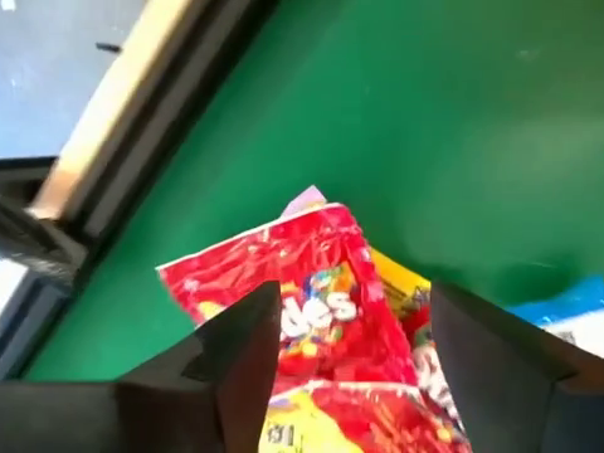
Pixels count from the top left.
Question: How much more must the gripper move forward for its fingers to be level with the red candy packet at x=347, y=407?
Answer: Roughly 0.028 meters

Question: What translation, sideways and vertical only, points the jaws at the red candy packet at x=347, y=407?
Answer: 0.001 meters to the left / 0.063 meters down

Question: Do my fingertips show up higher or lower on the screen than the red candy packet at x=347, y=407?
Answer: Higher

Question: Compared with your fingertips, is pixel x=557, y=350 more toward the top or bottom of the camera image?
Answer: Bottom

